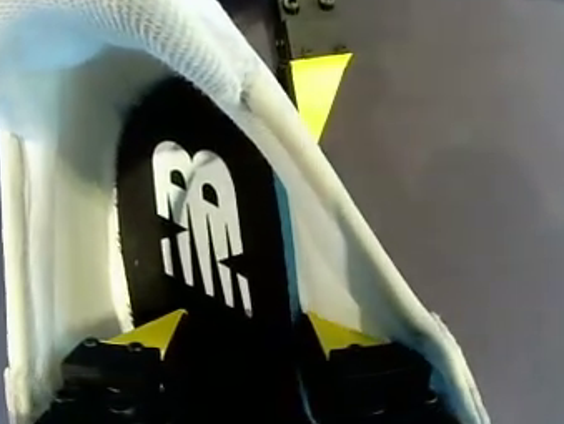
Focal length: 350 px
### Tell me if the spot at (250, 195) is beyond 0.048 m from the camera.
Yes.

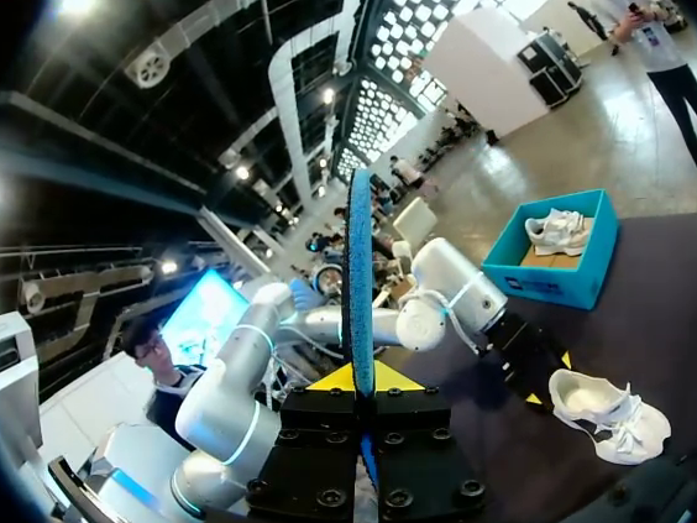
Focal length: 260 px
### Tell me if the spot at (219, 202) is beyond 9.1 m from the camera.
No.

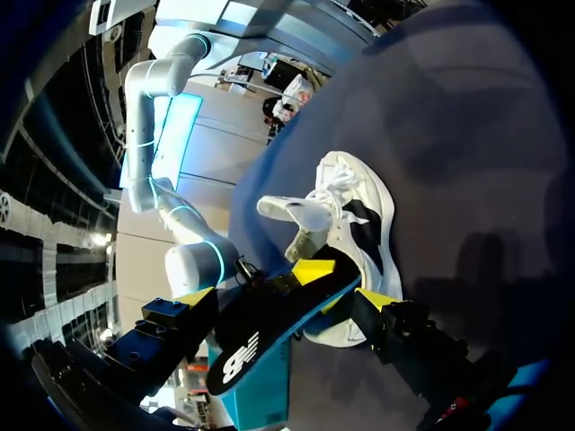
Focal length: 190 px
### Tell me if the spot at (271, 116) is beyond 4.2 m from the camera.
No.

